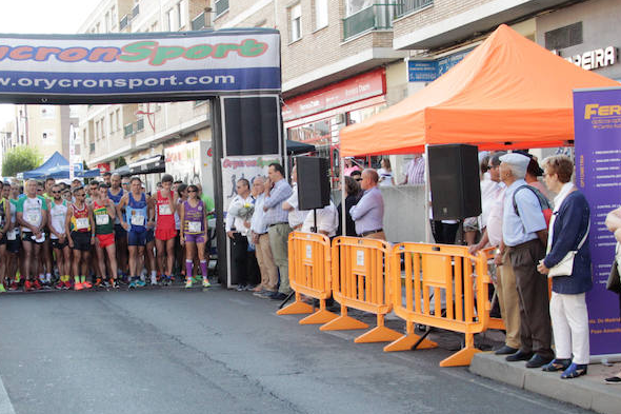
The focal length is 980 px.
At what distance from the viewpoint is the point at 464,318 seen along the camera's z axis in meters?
9.52

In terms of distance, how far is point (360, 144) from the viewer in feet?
40.3

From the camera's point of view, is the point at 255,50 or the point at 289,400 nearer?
the point at 289,400

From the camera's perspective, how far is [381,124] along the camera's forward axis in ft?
38.4

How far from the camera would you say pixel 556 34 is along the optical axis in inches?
779

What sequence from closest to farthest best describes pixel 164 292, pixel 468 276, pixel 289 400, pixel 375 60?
pixel 289 400, pixel 468 276, pixel 164 292, pixel 375 60

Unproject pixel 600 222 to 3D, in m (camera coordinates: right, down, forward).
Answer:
(2.50, 0.14, 8.40)

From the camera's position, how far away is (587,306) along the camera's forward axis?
8437 mm

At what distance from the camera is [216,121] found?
18224 mm

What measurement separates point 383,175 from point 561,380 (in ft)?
41.9

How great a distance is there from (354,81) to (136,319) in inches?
726

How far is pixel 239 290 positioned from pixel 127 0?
50.1 meters

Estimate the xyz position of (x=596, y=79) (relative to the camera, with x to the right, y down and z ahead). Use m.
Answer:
(3.43, -1.53, 11.75)

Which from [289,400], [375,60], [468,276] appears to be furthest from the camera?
[375,60]

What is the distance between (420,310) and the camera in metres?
10.3

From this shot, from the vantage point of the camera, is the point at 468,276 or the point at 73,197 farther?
the point at 73,197

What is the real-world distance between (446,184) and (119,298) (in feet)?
25.4

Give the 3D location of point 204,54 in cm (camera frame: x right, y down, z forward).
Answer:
(-191, -276, 1781)

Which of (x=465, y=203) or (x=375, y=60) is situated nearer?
(x=465, y=203)

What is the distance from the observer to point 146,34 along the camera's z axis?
709 inches

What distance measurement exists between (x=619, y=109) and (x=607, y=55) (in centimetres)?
1006

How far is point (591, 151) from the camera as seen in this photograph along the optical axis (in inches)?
334

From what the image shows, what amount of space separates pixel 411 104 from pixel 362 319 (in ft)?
9.52
